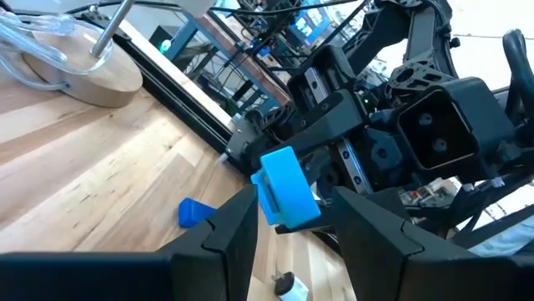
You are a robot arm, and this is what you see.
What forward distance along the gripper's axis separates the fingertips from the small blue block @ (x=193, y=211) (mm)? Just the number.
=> 193
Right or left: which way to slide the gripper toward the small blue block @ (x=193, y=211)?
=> left
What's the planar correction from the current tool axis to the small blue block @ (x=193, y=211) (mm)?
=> left: 104, down: 128
